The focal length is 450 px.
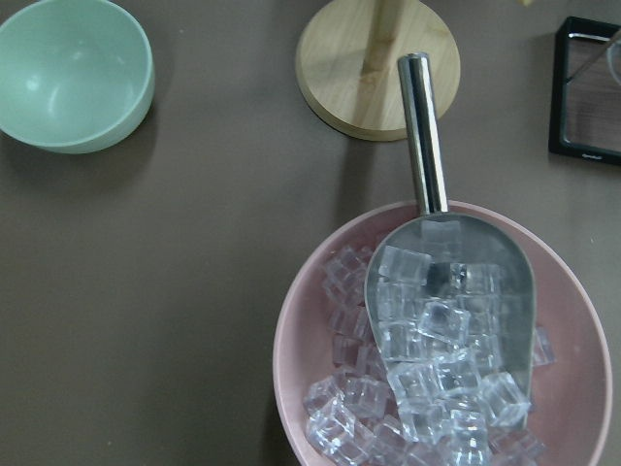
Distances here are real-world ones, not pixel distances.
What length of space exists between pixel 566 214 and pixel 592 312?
14.1cm

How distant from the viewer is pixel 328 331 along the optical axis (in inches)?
13.31

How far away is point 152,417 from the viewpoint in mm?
344

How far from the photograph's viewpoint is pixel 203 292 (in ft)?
1.202

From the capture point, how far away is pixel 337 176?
39.1 cm

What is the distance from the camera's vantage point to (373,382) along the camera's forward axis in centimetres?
29.9

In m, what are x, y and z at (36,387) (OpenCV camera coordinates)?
(-0.214, 0.121, 0.347)

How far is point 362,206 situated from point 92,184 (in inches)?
9.15

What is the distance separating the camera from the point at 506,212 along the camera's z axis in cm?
38.7

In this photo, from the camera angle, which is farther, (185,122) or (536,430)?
(185,122)

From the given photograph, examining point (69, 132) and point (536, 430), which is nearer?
point (536, 430)

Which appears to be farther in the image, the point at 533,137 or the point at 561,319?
the point at 533,137

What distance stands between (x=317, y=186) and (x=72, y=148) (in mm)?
194

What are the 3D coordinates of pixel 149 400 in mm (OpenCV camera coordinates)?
(-125, 131, 347)

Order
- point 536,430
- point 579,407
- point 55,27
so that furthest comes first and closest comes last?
point 55,27, point 536,430, point 579,407

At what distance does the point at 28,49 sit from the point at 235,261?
0.814ft

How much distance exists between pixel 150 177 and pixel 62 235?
0.087 m

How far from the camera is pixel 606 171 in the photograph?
0.397 metres

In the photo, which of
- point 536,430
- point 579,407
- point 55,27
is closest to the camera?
point 579,407

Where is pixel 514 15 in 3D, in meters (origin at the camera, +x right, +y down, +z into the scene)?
(0.196, -0.209, 0.433)

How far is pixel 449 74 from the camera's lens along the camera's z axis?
0.407 metres

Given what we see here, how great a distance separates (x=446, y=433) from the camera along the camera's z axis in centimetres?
26.6

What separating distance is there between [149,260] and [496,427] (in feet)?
0.924
